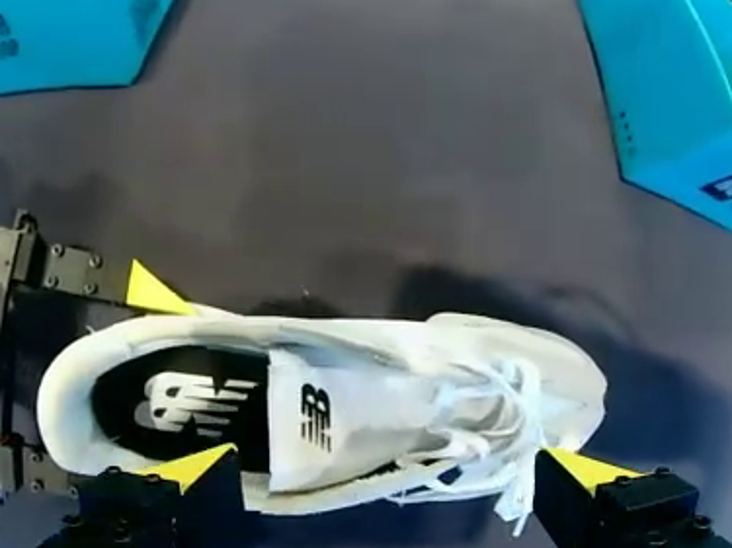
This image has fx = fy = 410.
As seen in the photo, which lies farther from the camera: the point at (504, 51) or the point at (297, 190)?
The point at (504, 51).
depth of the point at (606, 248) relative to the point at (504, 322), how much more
5.2 cm.
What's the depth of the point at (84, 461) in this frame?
10.7 cm.
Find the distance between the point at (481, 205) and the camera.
27.6 cm.
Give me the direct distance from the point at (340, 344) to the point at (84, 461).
10.3 cm.
